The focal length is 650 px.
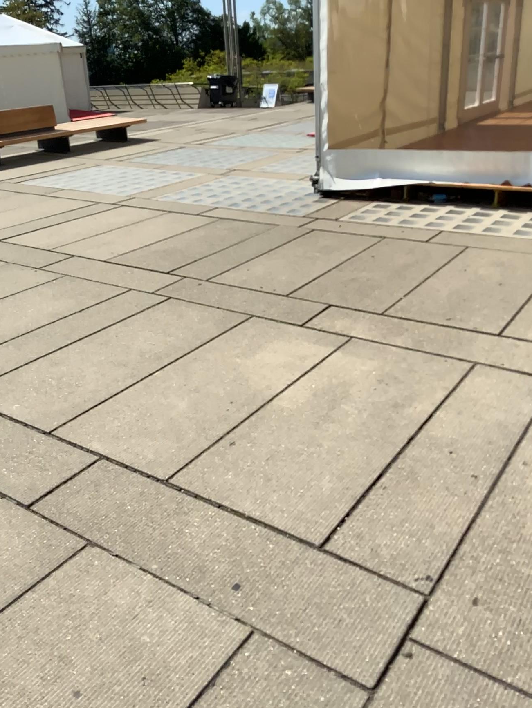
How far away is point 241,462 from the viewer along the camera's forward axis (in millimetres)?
2826

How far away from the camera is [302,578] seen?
86.1 inches

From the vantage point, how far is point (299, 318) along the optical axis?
4.25 metres

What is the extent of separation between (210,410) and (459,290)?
2.27 metres

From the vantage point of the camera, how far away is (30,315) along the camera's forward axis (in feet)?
14.6

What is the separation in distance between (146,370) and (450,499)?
6.08ft

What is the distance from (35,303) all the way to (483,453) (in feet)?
10.8

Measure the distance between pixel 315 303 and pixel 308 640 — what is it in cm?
281

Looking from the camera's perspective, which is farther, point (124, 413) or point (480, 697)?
point (124, 413)

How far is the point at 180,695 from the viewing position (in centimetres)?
181

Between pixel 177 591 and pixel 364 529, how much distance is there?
0.70m

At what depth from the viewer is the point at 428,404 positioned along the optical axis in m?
3.19

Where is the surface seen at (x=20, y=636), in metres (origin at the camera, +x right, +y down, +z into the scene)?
(-0.75, 0.87, 2.01)

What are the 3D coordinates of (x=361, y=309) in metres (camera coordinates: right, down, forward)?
(0.64, -0.30, 4.38)

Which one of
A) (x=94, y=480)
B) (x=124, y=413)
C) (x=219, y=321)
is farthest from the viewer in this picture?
(x=219, y=321)

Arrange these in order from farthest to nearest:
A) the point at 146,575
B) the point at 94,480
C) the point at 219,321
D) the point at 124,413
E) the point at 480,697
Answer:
the point at 219,321, the point at 124,413, the point at 94,480, the point at 146,575, the point at 480,697

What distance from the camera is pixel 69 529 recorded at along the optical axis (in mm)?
2463

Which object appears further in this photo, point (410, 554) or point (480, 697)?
point (410, 554)

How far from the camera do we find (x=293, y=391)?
3.37m

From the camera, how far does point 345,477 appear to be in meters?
2.68

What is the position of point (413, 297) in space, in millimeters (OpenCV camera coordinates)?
(1032, -401, 4562)

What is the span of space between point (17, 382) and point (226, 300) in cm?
161

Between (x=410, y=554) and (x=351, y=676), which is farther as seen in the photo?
(x=410, y=554)
